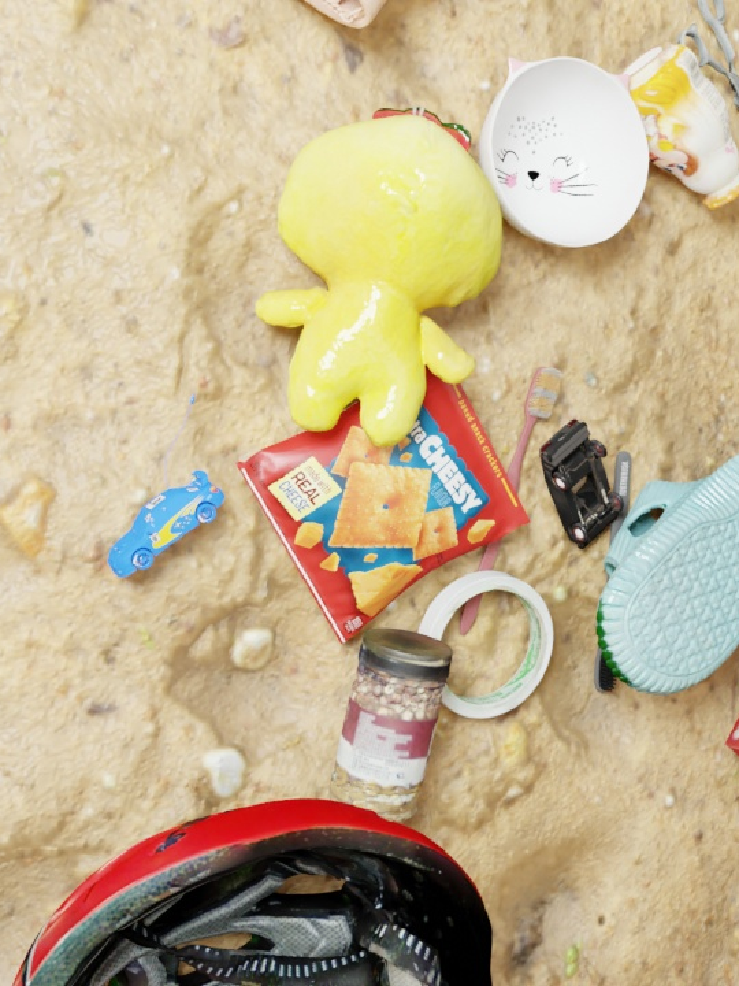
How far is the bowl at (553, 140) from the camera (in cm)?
79.6
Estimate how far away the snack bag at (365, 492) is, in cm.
76.7
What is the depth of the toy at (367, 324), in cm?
72.8
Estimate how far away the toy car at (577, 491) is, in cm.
82.4
